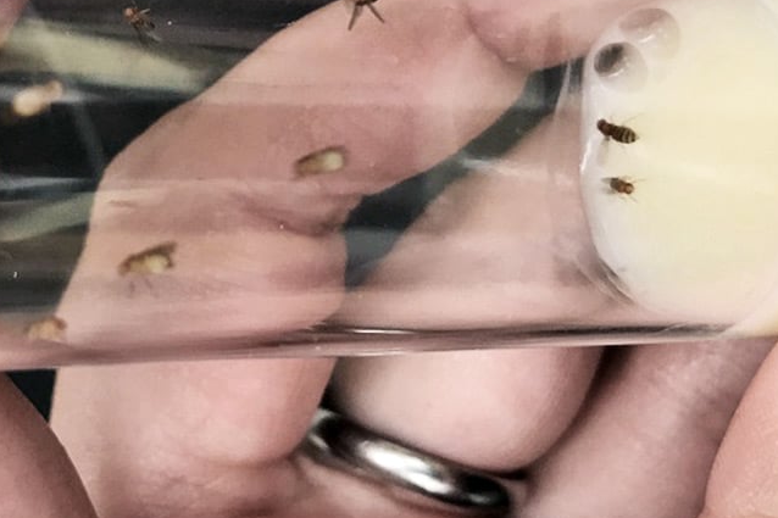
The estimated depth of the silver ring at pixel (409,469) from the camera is 6.1 inches.
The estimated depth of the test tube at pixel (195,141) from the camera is 4.2 inches.
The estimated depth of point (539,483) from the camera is 6.1 inches.
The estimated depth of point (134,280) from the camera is 4.2 inches.
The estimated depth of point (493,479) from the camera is 6.1 inches.
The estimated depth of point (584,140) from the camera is 4.6 inches.
